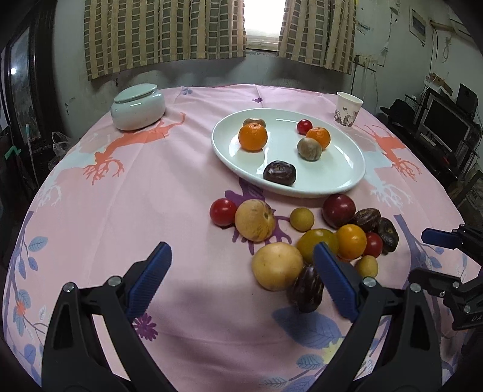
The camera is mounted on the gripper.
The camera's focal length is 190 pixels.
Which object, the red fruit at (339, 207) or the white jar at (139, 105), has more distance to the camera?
white jar
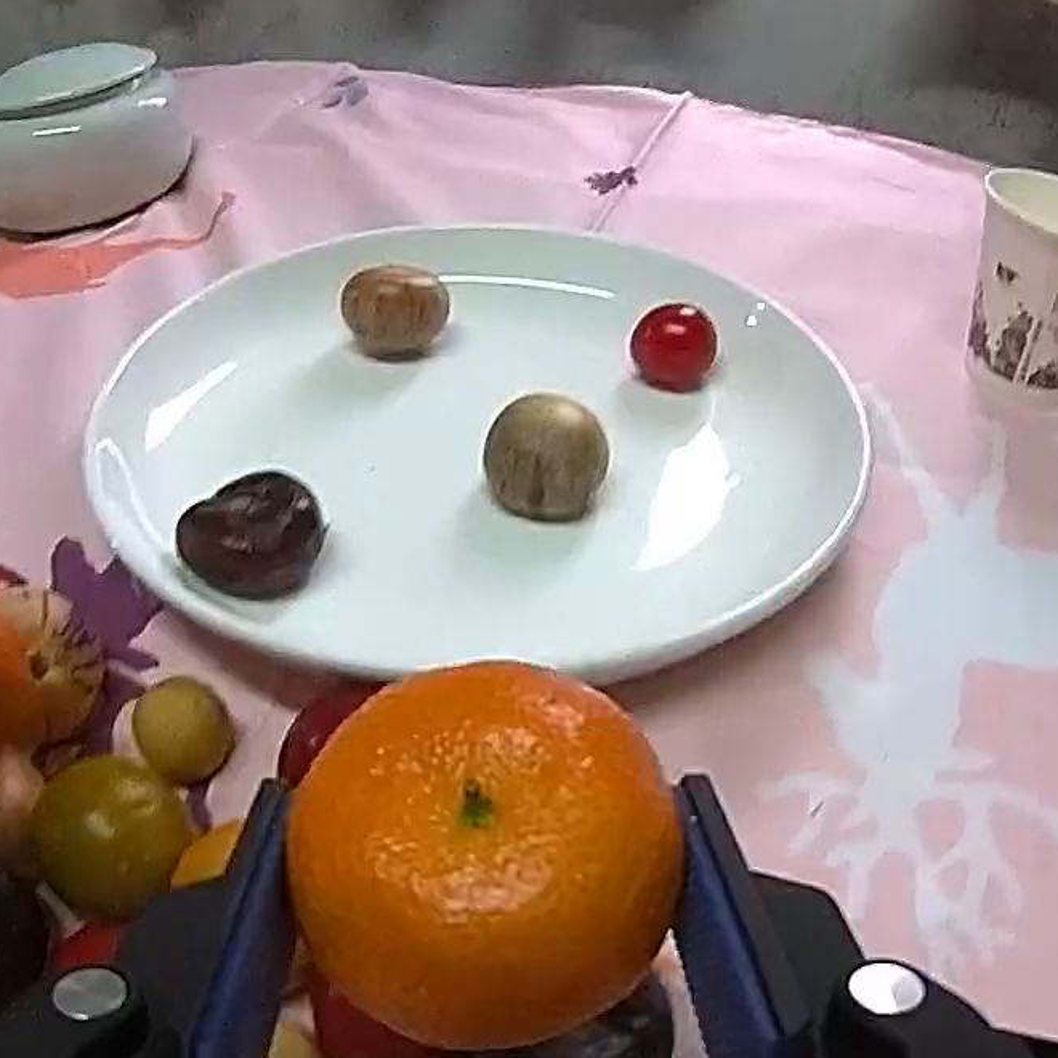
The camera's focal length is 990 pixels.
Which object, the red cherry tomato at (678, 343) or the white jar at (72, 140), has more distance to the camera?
white jar
